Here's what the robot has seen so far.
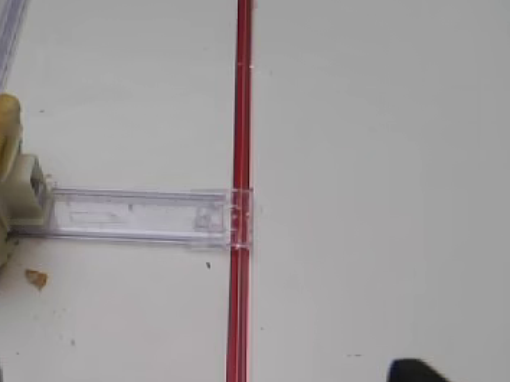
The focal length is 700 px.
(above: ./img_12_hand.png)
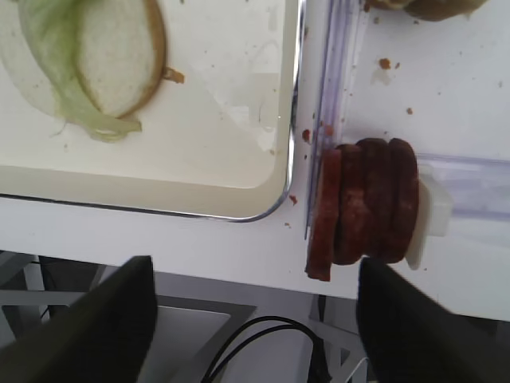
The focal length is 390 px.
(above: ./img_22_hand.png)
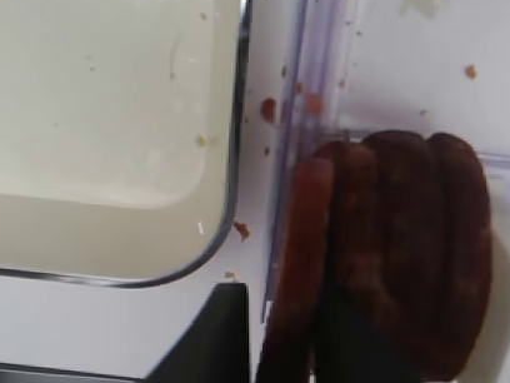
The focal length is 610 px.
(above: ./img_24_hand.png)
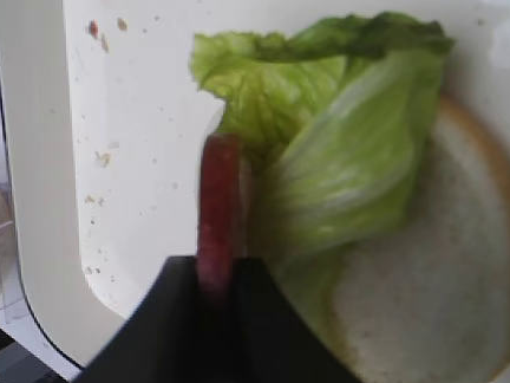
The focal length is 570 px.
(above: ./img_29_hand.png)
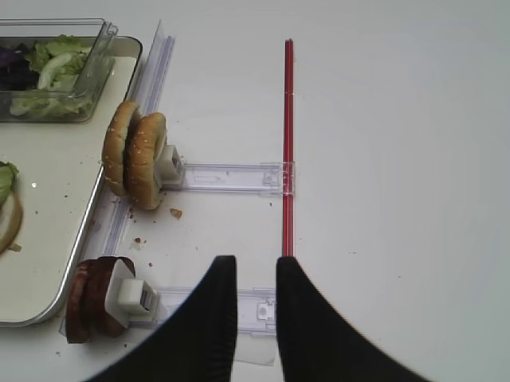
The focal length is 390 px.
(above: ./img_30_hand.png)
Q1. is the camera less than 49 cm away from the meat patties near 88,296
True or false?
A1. True

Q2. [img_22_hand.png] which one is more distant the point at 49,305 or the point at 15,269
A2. The point at 15,269

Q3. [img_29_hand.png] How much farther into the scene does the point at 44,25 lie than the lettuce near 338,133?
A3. Approx. 9.1 cm

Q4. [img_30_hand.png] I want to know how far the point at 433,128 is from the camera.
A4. Approx. 43.9 cm

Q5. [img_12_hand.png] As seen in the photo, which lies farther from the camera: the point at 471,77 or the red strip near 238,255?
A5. The point at 471,77

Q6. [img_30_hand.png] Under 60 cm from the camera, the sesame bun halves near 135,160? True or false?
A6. True

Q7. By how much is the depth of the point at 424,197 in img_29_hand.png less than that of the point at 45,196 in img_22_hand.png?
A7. 10.2 cm

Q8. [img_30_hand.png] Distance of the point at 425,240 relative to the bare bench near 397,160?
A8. Approx. 9.4 cm

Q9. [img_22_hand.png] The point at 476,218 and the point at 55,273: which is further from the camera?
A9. The point at 55,273

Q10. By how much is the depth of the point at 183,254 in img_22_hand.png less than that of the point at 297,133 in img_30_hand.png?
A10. 17.5 cm

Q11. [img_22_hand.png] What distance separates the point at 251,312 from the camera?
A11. Approx. 46.2 cm

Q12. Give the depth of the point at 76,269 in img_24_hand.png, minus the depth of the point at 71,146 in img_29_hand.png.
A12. -5.7 cm

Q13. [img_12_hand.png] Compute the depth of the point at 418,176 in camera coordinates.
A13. Approx. 43.2 cm

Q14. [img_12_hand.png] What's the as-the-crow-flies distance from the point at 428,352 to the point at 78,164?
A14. Approx. 22.5 cm

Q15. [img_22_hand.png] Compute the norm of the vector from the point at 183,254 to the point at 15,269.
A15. Approx. 121.0 cm

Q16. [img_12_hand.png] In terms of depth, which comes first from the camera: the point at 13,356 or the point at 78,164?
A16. The point at 13,356

